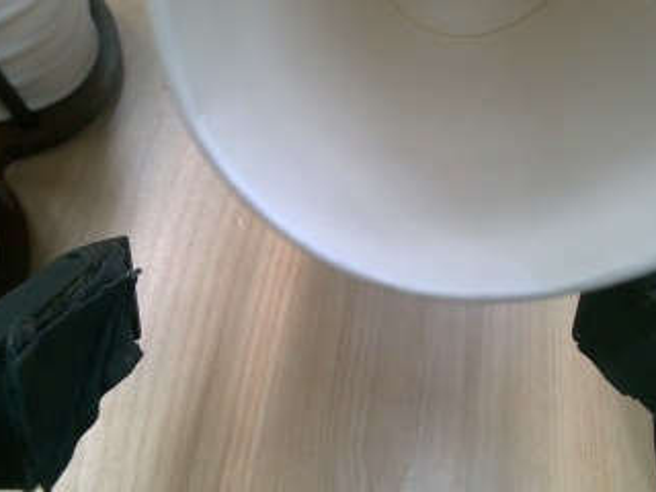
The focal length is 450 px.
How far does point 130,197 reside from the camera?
18.6cm

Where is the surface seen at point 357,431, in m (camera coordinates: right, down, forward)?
(0.012, 0.073, 0.176)

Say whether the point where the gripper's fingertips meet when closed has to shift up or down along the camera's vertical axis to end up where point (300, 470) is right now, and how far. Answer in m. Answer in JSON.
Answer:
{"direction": "down", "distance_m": 0.077}

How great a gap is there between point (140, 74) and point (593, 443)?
10.44 inches

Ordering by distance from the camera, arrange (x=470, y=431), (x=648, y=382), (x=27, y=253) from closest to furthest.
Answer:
(x=648, y=382) → (x=27, y=253) → (x=470, y=431)

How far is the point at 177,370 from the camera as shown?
0.167 meters

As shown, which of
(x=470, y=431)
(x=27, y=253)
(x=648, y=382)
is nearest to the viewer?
(x=648, y=382)

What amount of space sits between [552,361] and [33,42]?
0.811 feet

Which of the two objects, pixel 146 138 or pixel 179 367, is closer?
pixel 179 367

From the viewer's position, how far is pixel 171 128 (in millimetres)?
201

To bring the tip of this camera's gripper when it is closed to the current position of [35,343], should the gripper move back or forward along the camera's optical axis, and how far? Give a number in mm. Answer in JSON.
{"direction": "back", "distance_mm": 56}

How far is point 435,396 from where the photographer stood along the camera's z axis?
0.188 meters

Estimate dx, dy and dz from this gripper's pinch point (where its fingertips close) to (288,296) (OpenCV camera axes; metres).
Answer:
(-0.022, 0.014, 0.074)

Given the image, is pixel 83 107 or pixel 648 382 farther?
pixel 83 107

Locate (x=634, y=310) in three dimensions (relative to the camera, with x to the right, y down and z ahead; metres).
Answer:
(0.048, 0.010, 0.071)

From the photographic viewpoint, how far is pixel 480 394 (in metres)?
0.193

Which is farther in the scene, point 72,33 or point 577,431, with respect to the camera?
point 577,431

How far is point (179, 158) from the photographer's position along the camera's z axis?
0.197m

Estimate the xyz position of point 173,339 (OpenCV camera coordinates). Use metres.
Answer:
(-0.060, 0.036, 0.171)

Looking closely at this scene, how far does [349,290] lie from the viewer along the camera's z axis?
0.640 feet

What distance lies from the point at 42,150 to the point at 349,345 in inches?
5.99

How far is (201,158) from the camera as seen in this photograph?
20.0 centimetres

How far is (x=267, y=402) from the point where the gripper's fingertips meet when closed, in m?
0.083

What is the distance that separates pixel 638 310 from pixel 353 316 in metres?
0.128

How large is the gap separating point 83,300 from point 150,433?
0.109 m

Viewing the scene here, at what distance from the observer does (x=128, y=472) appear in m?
0.152
